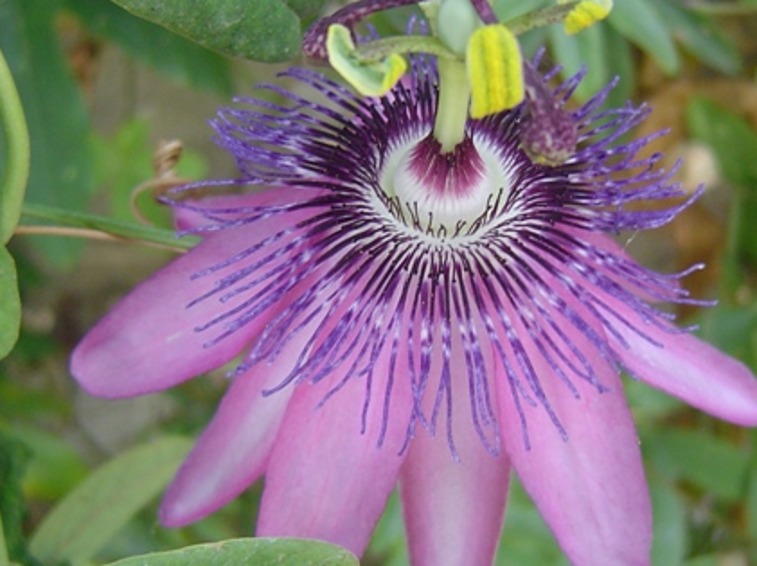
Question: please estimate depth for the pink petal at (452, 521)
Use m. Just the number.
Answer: 0.191

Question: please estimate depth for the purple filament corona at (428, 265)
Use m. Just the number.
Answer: 0.210

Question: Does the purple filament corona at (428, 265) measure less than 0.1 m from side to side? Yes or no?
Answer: Yes.

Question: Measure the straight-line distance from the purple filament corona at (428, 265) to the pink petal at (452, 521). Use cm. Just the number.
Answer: 3.5

